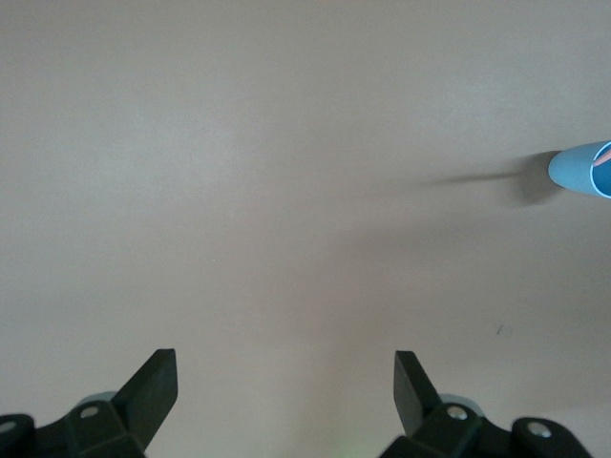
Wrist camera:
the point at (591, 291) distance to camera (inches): 25
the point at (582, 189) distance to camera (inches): 20
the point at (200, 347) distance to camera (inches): 25
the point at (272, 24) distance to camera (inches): 21
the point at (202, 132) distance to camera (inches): 22
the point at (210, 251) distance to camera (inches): 23
